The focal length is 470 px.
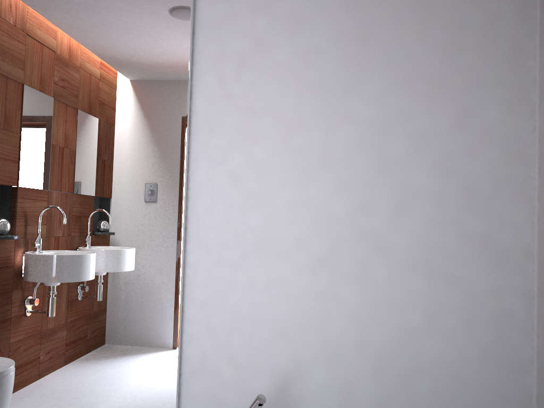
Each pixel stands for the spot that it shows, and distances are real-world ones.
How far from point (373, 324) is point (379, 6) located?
3.20 feet

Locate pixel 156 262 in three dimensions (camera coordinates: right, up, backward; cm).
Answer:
(-36, -18, -148)

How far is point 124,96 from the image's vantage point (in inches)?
59.7

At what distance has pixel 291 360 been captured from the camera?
4.72 feet

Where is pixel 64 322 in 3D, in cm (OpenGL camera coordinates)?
(-66, -38, -151)

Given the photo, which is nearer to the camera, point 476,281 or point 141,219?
point 476,281

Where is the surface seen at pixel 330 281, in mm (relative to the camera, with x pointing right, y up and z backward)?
(177, -235, -1434)

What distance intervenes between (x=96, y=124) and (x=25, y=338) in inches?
28.7

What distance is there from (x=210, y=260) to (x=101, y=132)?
544mm

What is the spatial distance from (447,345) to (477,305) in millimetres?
146

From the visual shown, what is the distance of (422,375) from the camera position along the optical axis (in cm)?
139

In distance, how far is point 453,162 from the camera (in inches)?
55.4

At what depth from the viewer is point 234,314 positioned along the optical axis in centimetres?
146

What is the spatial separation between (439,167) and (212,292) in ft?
2.60

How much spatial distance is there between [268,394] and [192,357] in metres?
0.26

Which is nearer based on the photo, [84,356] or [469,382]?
[469,382]

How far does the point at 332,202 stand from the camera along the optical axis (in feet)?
4.74

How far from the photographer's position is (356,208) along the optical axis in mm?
1434

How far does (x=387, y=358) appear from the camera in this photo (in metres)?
1.40

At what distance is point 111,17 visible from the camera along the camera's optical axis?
1534 millimetres
